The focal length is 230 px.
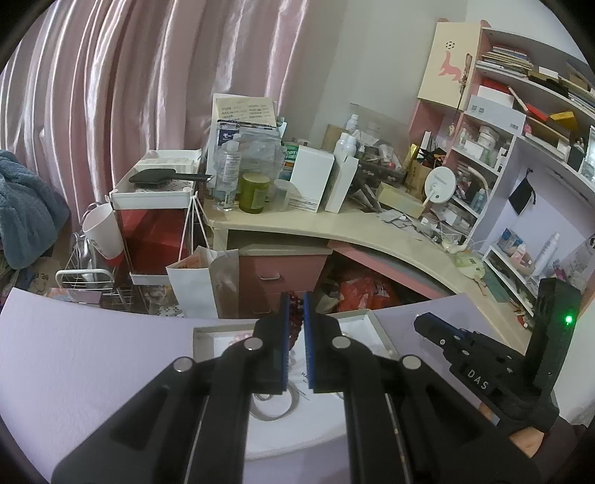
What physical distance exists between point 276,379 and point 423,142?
51.73 inches

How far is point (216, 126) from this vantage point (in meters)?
0.549

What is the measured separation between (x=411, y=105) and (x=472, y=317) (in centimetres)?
101.3

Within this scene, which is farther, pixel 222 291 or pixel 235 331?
pixel 222 291

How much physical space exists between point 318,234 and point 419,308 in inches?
13.21

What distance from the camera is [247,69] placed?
0.650 meters

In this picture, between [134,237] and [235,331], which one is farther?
[134,237]

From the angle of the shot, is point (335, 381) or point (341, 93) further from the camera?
point (341, 93)

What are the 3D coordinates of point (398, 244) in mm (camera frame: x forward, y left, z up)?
(705, -338, -3)

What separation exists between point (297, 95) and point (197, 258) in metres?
0.706

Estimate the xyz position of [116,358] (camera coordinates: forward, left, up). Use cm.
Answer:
(21.2, 25.0, -15.9)

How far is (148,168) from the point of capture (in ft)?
1.752

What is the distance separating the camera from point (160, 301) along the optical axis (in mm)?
715

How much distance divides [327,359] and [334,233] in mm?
598

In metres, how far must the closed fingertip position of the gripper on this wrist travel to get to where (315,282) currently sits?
0.717

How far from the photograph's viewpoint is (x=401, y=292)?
3.214 ft

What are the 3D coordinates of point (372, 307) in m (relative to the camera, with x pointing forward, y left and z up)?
(0.993, -0.351, -0.294)

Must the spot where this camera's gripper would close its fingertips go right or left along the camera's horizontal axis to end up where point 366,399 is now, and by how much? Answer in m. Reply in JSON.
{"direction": "right", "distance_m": 0.019}

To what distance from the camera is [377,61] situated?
73.5 centimetres

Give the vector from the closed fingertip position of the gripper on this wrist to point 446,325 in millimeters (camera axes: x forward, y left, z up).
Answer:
(38, -138, -41)

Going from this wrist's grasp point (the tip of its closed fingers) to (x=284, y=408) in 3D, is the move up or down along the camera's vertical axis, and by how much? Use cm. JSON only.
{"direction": "down", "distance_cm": 17.6}

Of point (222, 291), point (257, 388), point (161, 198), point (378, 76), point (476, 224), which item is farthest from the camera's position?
point (378, 76)

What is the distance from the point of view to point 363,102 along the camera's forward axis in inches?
33.55

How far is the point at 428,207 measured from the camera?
35.80 inches

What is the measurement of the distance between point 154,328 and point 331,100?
972mm

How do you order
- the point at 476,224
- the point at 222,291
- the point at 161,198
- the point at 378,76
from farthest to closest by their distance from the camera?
the point at 378,76 → the point at 476,224 → the point at 222,291 → the point at 161,198

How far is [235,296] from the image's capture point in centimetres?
67.5
